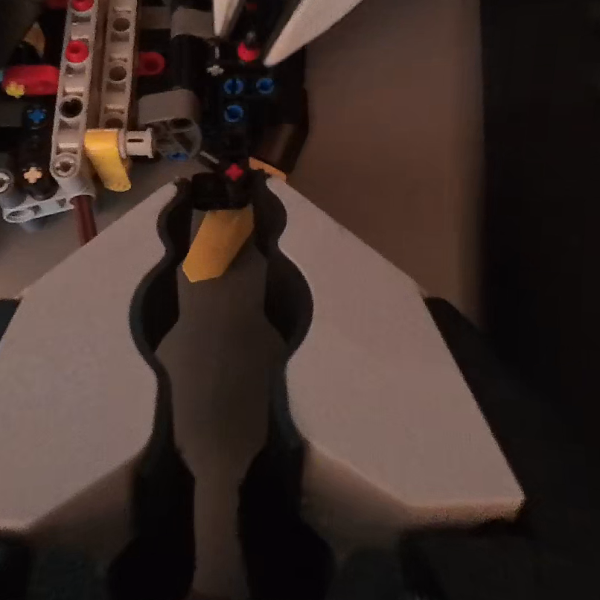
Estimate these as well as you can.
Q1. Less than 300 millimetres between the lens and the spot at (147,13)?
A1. yep

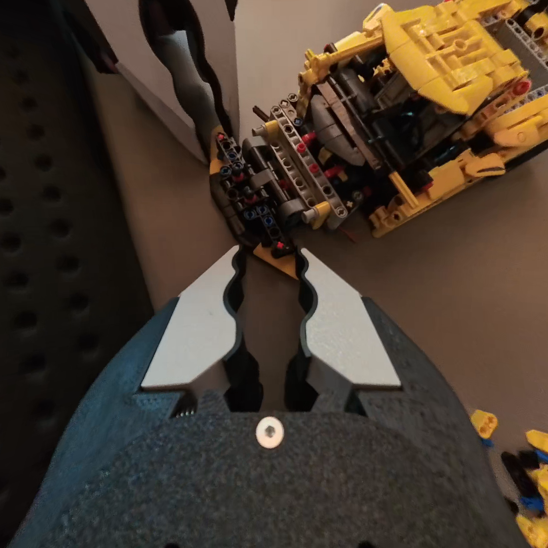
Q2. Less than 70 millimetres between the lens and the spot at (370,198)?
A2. nope

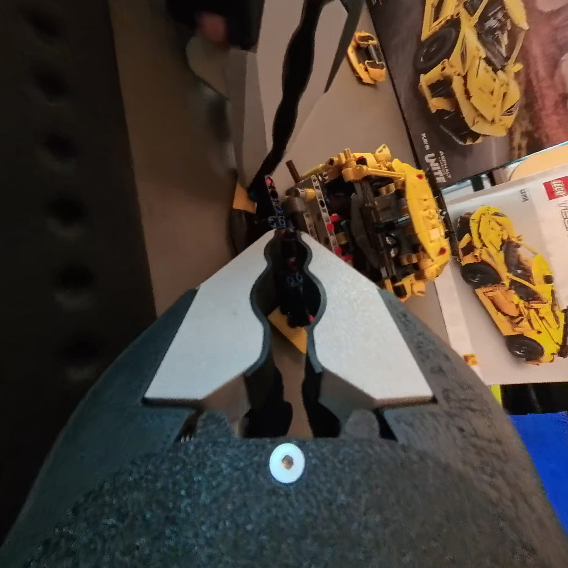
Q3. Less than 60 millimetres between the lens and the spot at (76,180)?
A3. nope

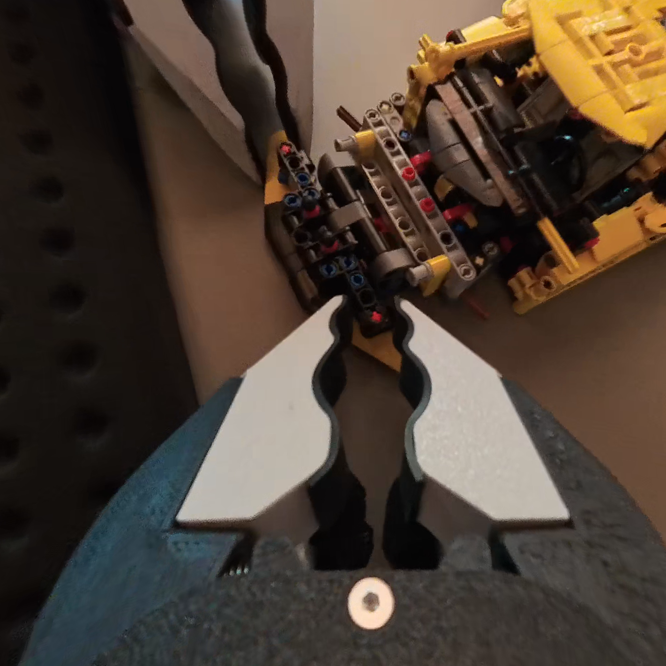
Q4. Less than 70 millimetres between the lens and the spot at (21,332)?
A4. nope

